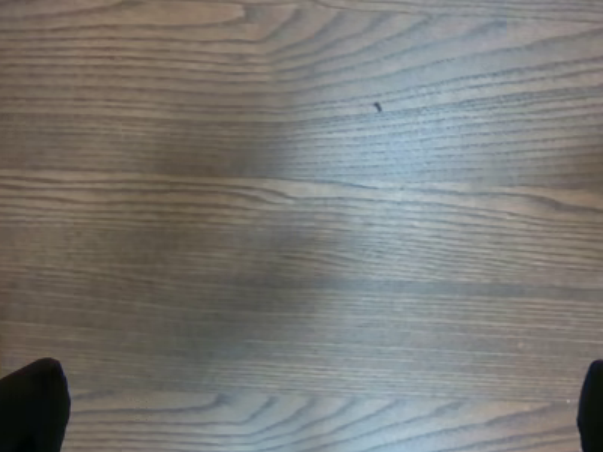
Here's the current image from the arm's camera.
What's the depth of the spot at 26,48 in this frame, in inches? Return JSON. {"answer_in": 13.6}
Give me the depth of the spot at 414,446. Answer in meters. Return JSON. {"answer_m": 0.371}
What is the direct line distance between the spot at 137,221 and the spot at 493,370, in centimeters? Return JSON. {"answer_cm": 28.6}
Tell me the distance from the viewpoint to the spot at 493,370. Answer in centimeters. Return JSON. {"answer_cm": 36.4}
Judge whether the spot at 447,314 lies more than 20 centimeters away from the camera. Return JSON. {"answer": true}
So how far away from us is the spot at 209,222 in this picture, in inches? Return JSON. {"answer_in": 14.0}
